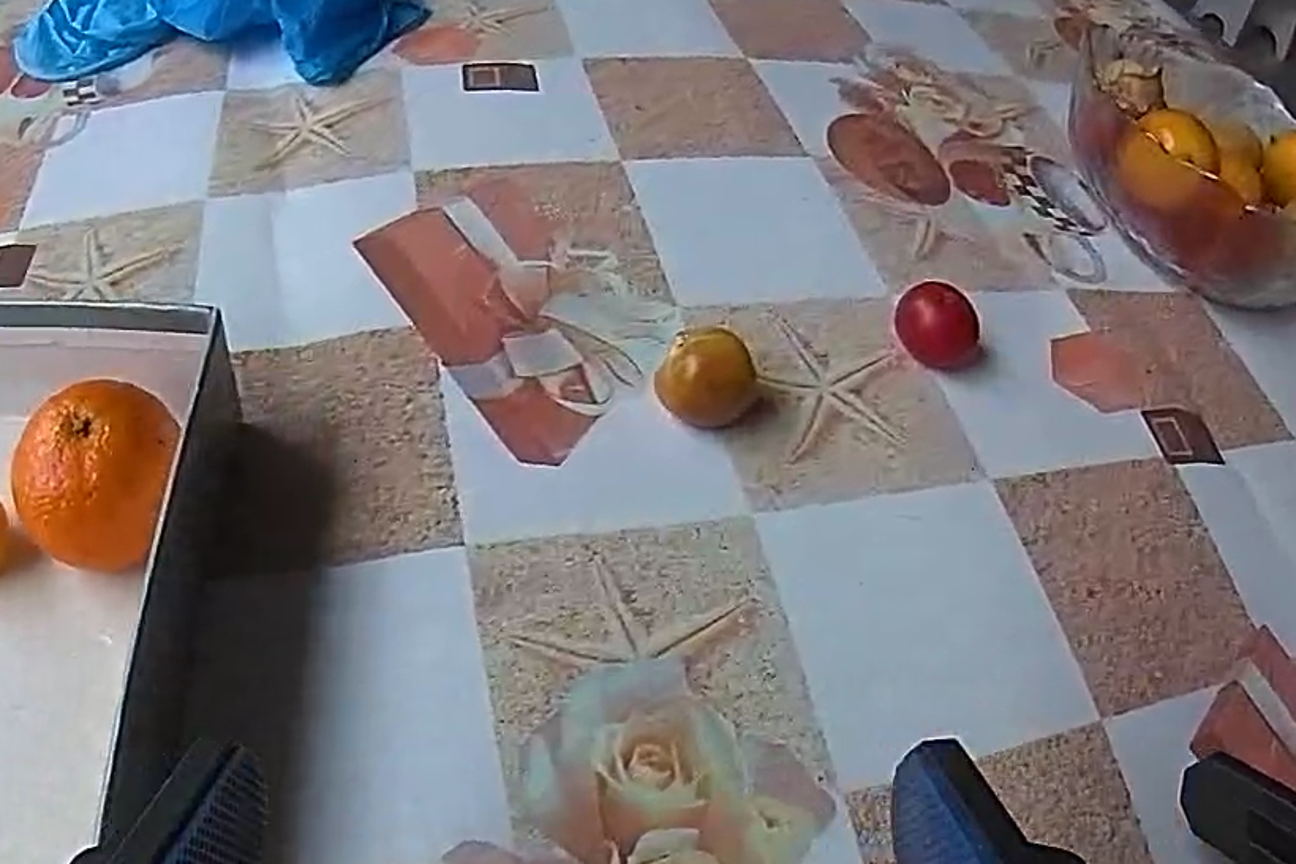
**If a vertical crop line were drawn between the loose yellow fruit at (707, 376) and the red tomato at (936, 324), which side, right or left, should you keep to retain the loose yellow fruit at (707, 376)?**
Left

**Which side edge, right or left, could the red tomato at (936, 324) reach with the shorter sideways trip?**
Right

